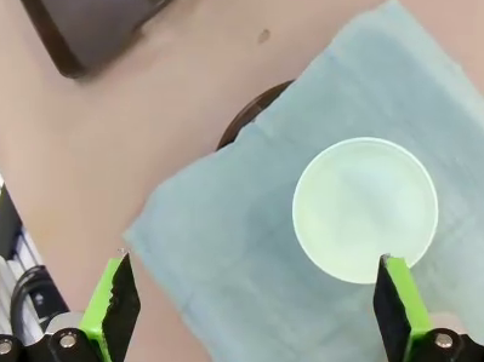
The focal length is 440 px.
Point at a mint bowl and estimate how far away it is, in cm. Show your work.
Position in the image: (366, 208)
Opposite edges: (297, 238), (432, 180)
Size in pixels = sqrt((432 - 297)**2 + (238 - 180)**2) = 147 px
Actual size ~ 11.4 cm
Distance from the camera = focal length * actual size / size in pixels = 440 * 11.4 / 147 = 34.1 cm
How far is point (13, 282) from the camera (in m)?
0.633
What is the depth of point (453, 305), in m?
0.335
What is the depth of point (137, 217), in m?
0.439
